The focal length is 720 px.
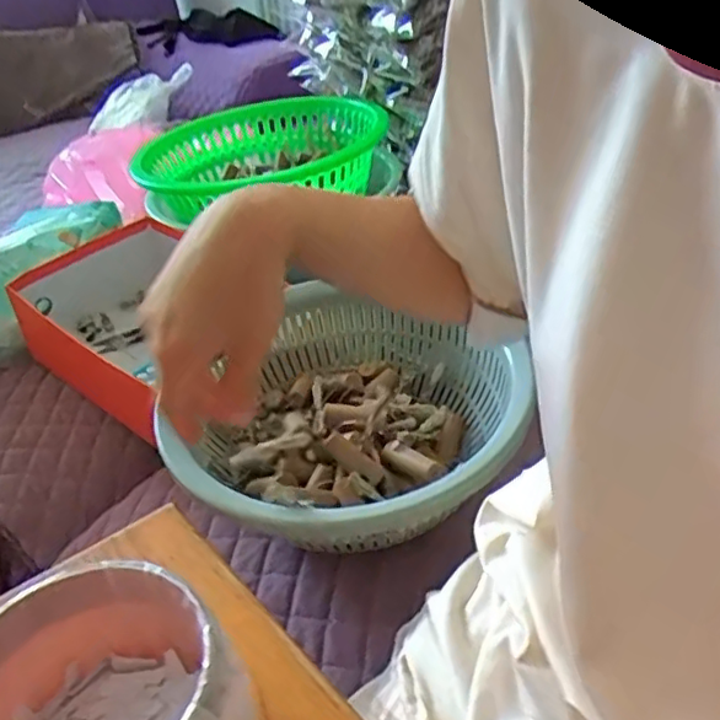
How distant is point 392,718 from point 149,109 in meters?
1.186

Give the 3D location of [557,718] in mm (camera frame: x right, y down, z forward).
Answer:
(88, 159, 322)

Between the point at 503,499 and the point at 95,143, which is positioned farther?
the point at 95,143

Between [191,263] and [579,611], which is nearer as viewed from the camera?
[579,611]

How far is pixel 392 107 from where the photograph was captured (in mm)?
910

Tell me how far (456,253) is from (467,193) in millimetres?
49

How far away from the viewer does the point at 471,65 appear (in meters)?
0.294

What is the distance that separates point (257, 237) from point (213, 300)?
3.6cm

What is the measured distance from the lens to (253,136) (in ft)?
3.332

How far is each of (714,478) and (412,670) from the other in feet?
0.720

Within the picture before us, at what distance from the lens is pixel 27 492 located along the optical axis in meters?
0.691

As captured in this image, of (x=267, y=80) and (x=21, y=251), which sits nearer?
(x=21, y=251)

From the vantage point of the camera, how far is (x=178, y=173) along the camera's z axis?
96.5 cm

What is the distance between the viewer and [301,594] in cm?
54.1

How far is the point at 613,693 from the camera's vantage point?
27.4cm

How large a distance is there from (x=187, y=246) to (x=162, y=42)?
5.320 feet

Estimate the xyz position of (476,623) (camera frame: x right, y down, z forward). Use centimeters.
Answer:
(6.4, 14.5, 39.9)

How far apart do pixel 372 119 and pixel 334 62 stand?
130 mm

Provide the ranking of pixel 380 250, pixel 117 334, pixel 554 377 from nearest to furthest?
1. pixel 554 377
2. pixel 380 250
3. pixel 117 334

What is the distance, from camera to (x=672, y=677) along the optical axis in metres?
0.267

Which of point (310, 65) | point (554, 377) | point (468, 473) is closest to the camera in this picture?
point (554, 377)

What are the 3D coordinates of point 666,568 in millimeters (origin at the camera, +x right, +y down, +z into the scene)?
(111, 75, 261)

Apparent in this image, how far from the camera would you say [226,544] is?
58.6 cm
